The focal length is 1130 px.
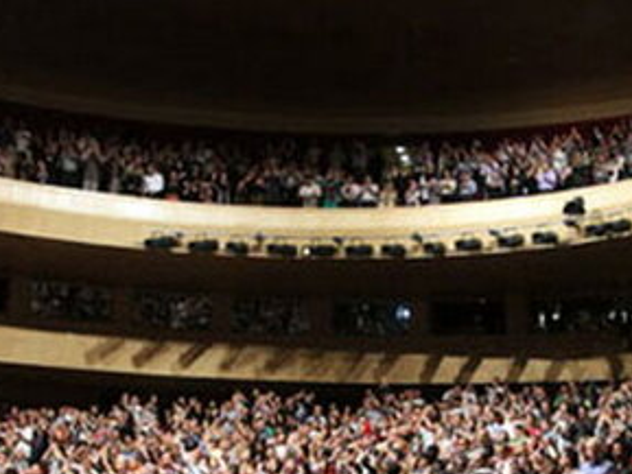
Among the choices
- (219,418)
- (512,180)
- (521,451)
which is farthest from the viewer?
(512,180)

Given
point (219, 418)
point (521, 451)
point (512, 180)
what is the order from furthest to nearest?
point (512, 180)
point (219, 418)
point (521, 451)

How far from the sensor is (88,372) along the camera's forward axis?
21.5 m

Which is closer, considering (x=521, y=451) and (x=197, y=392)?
(x=521, y=451)

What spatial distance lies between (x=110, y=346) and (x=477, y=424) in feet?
32.2

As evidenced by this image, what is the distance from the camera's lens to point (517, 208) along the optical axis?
20.1 m

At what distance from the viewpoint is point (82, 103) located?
24.2m

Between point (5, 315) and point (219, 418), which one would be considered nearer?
point (219, 418)

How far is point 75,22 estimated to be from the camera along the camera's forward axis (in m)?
21.5

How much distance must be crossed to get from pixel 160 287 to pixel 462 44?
7.55 m

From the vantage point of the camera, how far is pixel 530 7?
20.2 meters

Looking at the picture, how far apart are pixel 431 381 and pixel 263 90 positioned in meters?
7.23

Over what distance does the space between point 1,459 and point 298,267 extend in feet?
25.2

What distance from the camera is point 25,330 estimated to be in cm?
2129

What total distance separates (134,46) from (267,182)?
12.3ft

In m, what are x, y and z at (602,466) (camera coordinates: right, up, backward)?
(2.37, -1.89, -9.18)

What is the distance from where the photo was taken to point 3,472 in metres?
13.6

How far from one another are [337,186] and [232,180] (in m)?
2.35

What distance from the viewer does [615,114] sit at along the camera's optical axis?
75.2ft

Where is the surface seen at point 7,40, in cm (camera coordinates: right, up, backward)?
(-586, 373, -2210)

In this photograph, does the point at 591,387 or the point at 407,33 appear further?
the point at 407,33

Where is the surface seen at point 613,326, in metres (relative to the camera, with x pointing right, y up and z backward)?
(5.48, -1.65, -20.61)

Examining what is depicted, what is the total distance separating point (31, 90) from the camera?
2376 cm
